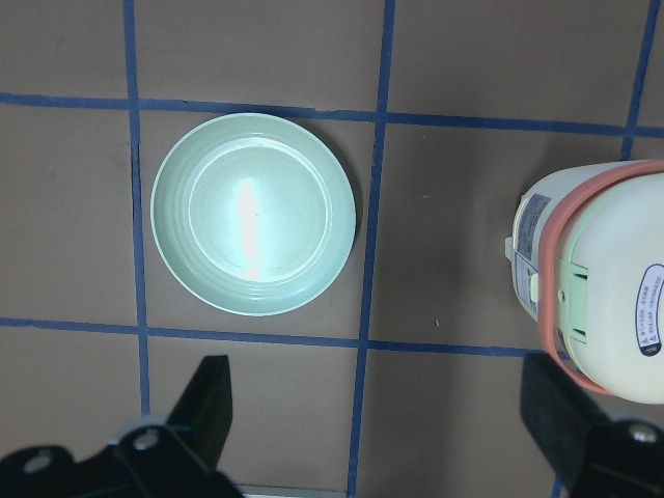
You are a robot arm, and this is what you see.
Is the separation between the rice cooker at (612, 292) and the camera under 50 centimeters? yes
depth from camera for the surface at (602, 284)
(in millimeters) 310
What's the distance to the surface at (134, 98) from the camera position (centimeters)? 47.3
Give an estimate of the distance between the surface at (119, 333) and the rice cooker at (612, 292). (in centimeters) 46.5
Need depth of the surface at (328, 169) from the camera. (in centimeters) 47.6
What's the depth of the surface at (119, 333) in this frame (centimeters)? 51.7
